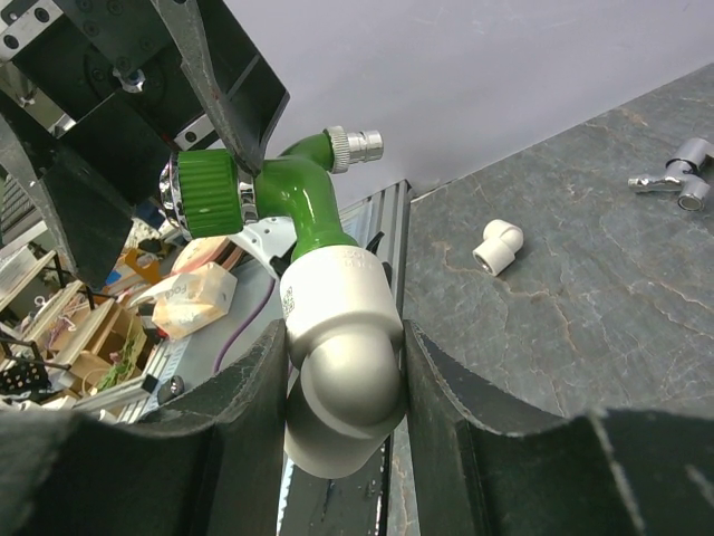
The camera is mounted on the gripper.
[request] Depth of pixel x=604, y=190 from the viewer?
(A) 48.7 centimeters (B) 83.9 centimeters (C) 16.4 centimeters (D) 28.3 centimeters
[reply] A
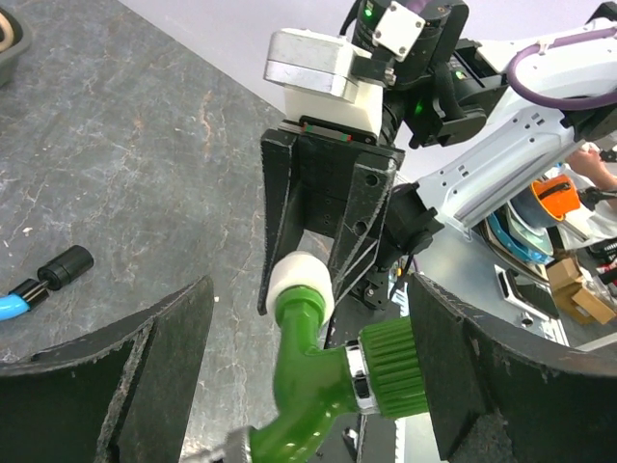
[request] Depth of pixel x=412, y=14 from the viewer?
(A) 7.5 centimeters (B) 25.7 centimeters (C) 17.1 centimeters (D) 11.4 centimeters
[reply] C
